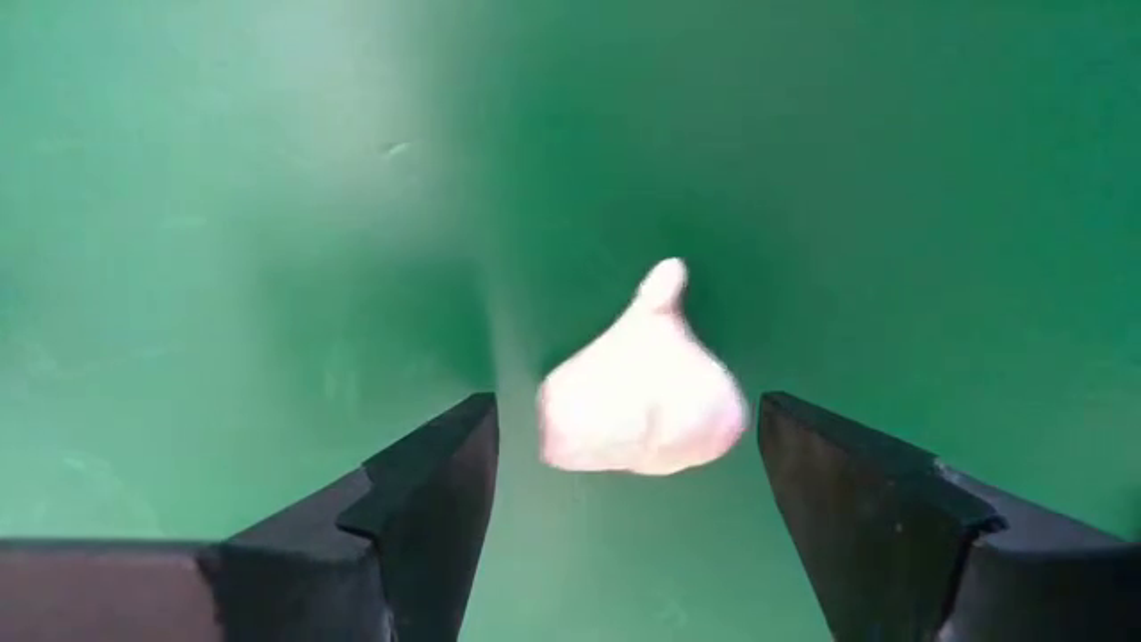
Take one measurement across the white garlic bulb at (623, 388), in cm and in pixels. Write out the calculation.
Physical span ≈ 3.5 cm
Edge pixels: (538, 427), (707, 351)
Apparent span = √((707 − 538)² + (427 − 351)²) = 185 px
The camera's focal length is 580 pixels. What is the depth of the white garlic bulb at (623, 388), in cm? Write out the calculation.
Distance = focal length × physical span / apparent span = 580 × 3.5 / 185 = 11.0 cm
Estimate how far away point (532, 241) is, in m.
0.107
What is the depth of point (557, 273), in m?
0.110
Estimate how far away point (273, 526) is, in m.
0.061
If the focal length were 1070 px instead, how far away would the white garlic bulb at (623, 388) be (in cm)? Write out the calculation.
Distance = focal length × physical span / apparent span = 1070 × 3.5 / 185 = 20.2 cm
